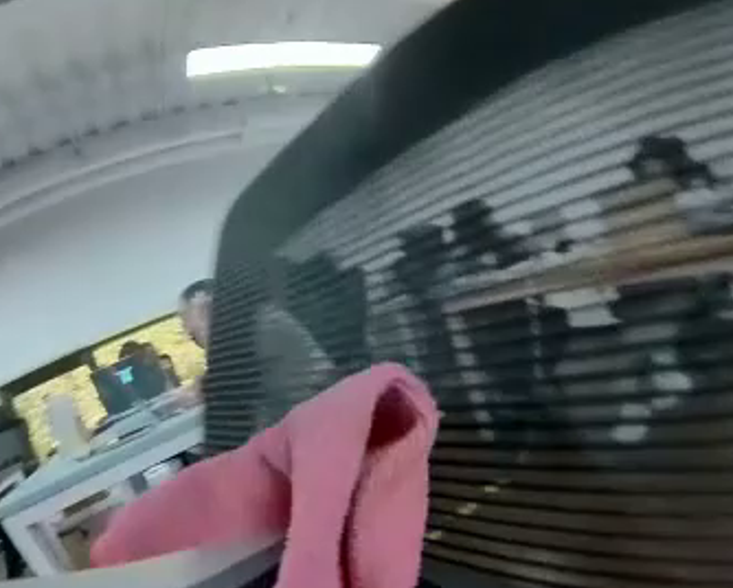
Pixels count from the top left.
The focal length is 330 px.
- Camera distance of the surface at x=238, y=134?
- 7.9 feet
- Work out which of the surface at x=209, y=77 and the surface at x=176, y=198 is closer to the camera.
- The surface at x=209, y=77
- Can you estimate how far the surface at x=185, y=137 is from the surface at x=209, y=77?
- 2.2 feet
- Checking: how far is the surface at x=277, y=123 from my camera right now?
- 8.1 feet
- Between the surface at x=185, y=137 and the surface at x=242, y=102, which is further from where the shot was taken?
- The surface at x=242, y=102
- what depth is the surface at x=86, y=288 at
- 7.6 feet
